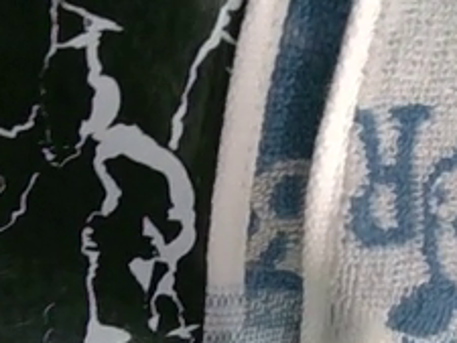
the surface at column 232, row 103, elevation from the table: 0.0 cm
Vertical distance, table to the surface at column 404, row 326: 1.5 cm
